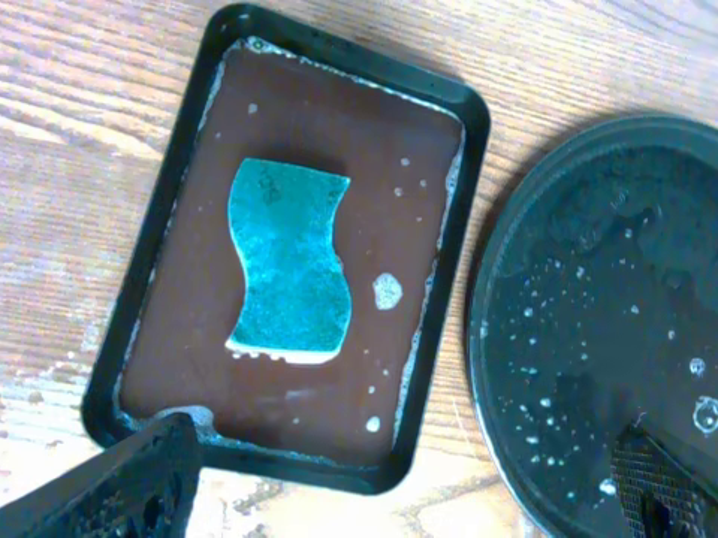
Q: Estimate the distance from the fingertips to the teal sponge. (Unit: inches) Leave out the unit.
A: 8.7
Q: How far forward of the tool tip is the tray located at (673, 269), along the tool axis (inches)? Leave out the unit.
A: 11.4
